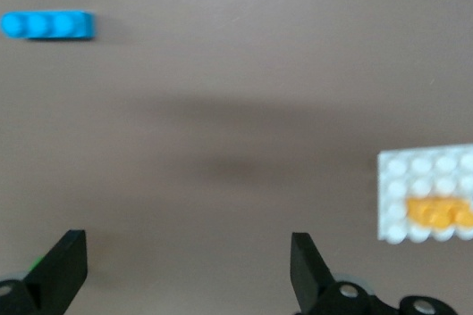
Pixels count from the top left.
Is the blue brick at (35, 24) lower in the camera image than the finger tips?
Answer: Nope
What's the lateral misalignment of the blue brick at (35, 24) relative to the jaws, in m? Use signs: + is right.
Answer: -0.200
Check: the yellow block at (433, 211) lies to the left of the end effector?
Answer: Nope
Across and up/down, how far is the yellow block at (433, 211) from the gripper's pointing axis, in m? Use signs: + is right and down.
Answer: [0.294, 0.095]
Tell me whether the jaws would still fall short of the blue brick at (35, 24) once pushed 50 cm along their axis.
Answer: Nope
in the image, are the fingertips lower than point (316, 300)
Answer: Nope
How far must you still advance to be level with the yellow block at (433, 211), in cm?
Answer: 27.0
